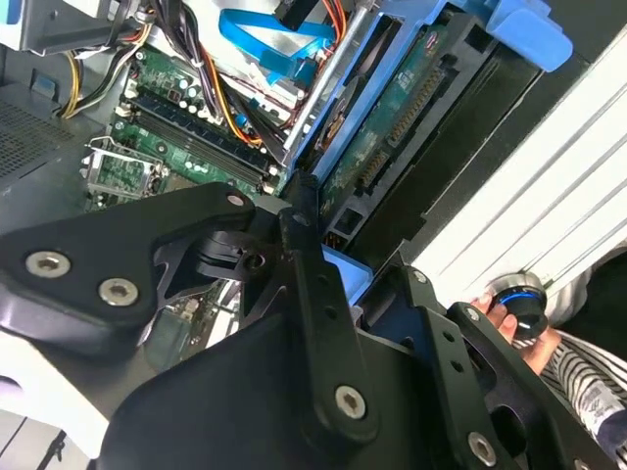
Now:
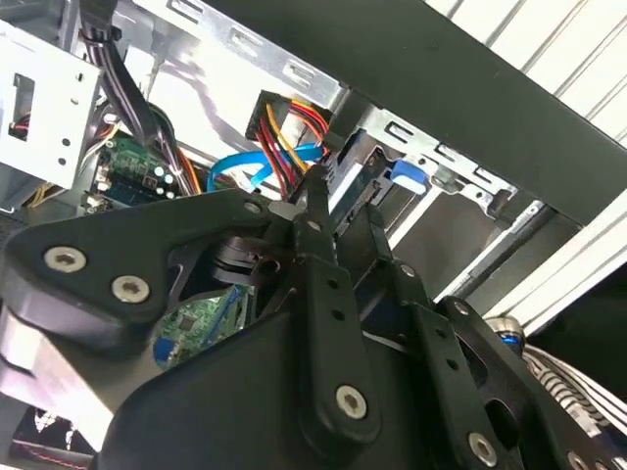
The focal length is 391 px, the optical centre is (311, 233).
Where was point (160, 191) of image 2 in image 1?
[183, 105]
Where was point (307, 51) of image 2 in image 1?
out of view
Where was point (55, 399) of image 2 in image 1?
on the gripper
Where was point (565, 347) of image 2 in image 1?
[590, 328]
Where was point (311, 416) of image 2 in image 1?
on the gripper
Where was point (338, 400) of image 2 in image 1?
on the gripper
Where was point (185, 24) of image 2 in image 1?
out of view
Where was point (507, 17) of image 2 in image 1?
out of view
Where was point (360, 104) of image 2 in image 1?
out of view
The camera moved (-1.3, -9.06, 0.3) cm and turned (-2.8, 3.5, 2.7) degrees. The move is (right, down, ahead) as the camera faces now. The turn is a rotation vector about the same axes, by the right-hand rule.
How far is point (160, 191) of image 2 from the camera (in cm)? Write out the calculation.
In image 1: (183, 105)
Lens distortion: small
Corrected for the turn = (183, 105) rotated by (2.8, -3.5, -2.7) degrees = (147, 87)
Shift in y = 87 − 191 = -104 px
Pixels from centre = 87 − 233 = -146 px
Depth = (focal length × move down − pixels from centre × move ahead) / shift = (391 × (-9.06) − (-146) × 0.3) / (-104) = (-3542.46 − (-43.8)) / (-104) = -3498.66 / (-104) = 33.6 cm
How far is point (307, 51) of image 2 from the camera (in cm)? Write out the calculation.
In image 1: out of view, so can't triangulate
Depth by eye ≈ 13.7 cm
